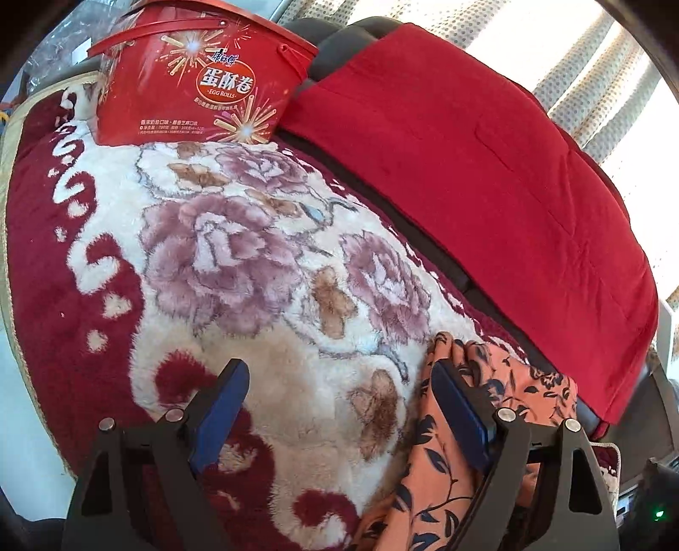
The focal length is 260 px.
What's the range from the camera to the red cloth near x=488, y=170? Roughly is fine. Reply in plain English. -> About 41 cm from the camera.
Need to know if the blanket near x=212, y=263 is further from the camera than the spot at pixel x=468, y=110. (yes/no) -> no
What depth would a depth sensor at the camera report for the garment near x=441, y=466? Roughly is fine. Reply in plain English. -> 14 cm.
